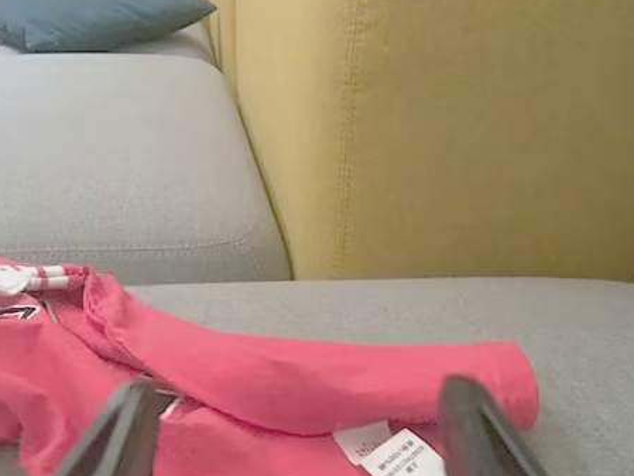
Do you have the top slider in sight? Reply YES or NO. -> NO
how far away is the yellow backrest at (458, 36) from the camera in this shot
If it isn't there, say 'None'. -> I'd estimate 0.535 m.
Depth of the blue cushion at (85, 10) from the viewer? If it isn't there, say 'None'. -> Maybe 1.636 m.
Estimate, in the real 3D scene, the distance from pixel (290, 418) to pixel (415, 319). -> I get 0.151 m.
